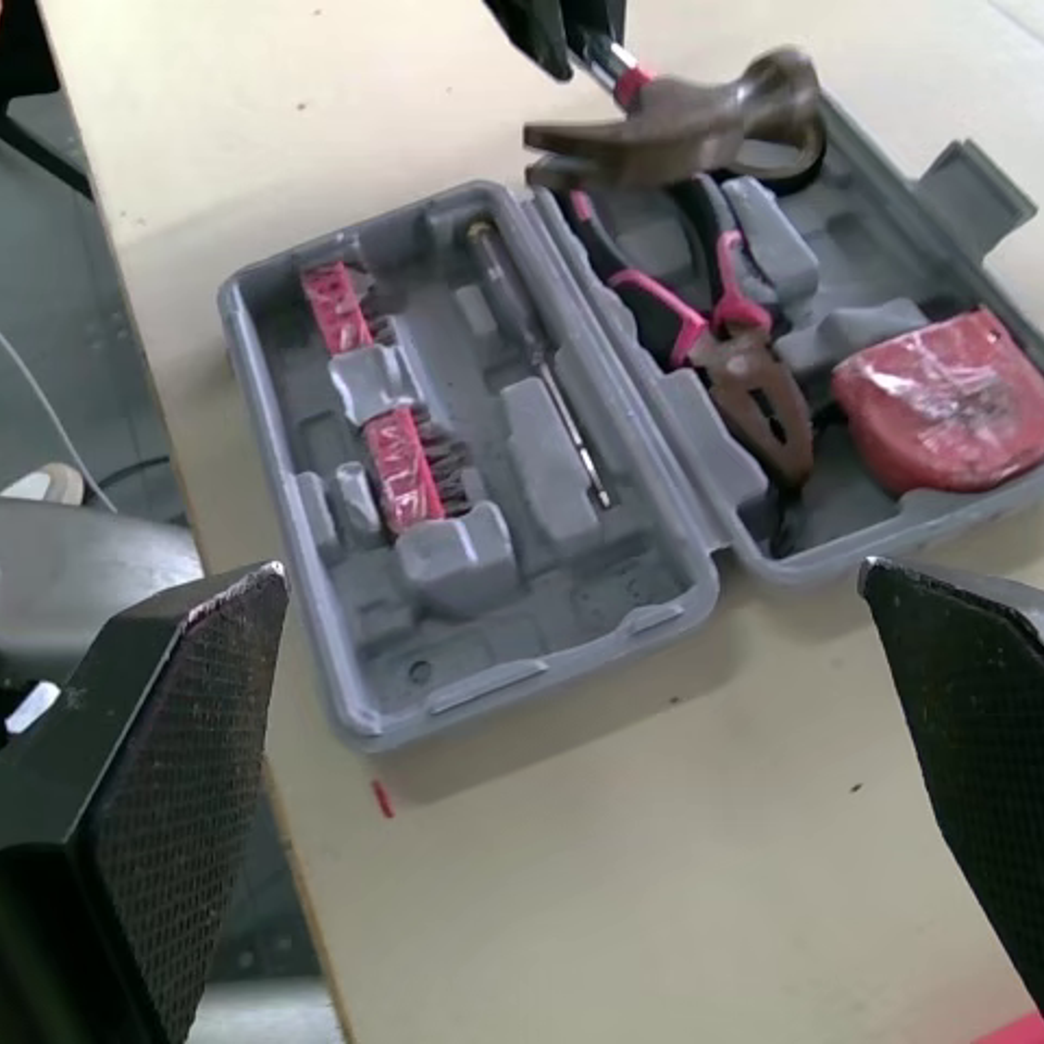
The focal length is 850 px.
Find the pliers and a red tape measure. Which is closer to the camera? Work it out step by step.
Pliers: at (718, 329), depth: about 29.5 cm
Red tape measure: at (945, 403), depth: about 25.6 cm
Depths: 25.6 < 29.5
Answer: red tape measure
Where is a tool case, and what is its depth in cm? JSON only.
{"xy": [457, 697], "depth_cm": 23.6}
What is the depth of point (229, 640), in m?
0.087
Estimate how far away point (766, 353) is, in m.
0.282
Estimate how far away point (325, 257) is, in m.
0.329
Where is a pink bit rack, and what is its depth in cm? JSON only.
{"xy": [381, 425], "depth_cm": 29.0}
